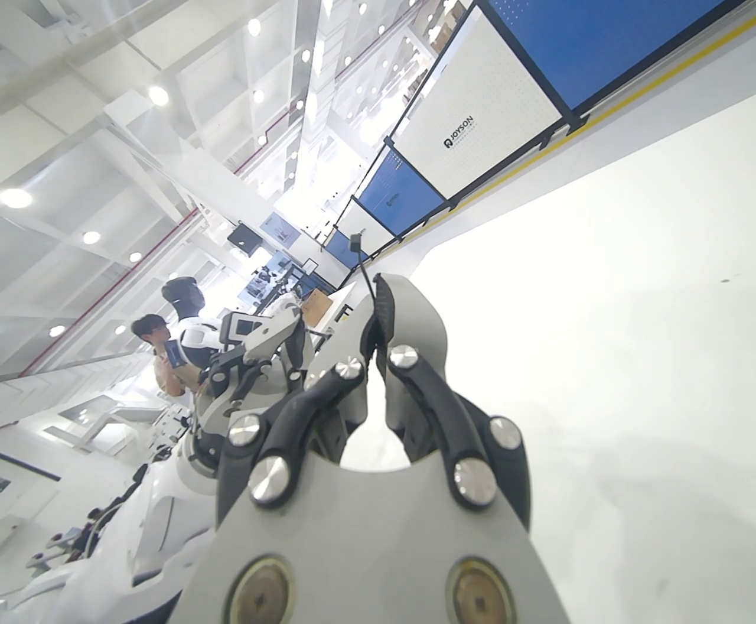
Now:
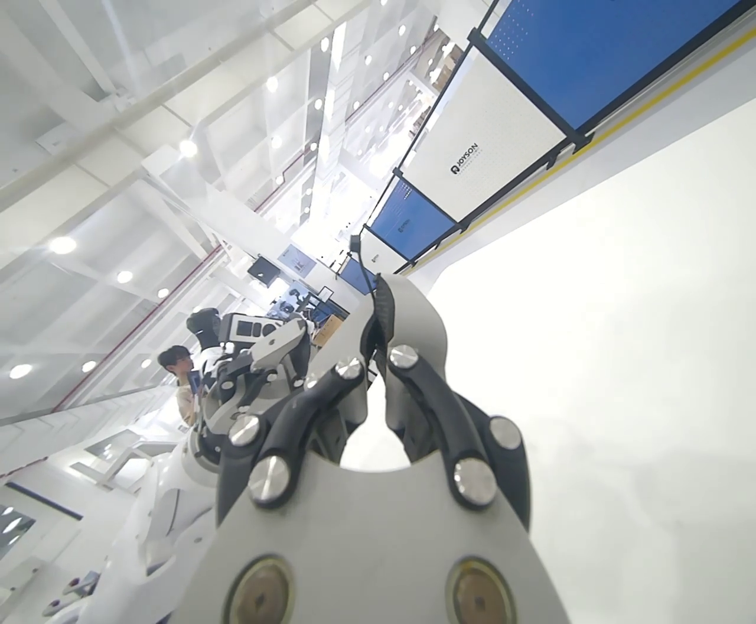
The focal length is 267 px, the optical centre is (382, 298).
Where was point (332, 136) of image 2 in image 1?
[321, 94]
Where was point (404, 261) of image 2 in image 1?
[391, 237]
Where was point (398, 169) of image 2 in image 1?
[389, 138]
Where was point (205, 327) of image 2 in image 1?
[182, 296]
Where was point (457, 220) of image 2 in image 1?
[447, 197]
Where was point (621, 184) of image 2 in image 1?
[609, 178]
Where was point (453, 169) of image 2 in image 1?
[446, 142]
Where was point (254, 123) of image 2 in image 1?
[234, 72]
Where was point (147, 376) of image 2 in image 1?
[122, 342]
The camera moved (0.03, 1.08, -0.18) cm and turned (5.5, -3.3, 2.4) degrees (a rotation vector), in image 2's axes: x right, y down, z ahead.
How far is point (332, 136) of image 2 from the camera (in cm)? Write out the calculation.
Same point in image 1: (321, 94)
Lens distortion: small
Corrected for the turn = (321, 94) rotated by (-5.5, 3.3, -2.4) degrees = (333, 136)
Disparity in x = 333 - 332 = 1 px, too small to triangulate
Estimated depth: about 830.9 cm
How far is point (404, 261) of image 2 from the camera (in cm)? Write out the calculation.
Same point in image 1: (391, 237)
Lens distortion: small
Corrected for the turn = (391, 237) rotated by (-5.5, 3.3, -2.4) degrees = (404, 263)
Disparity in y = 263 - 261 = 2 px, too small to triangulate
Estimated depth: about 434.4 cm
